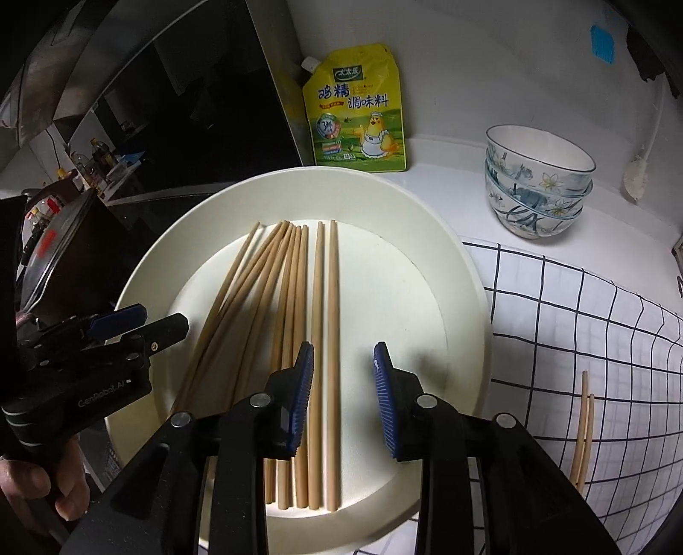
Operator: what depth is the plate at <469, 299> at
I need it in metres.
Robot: 0.133
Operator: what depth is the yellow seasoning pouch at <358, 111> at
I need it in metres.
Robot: 0.271
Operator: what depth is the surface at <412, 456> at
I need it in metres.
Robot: 0.064
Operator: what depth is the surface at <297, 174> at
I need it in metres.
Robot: 0.216
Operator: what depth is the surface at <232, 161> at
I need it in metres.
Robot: 0.328
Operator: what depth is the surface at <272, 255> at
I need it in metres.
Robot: 0.235
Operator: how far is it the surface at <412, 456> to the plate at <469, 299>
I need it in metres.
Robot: 0.095
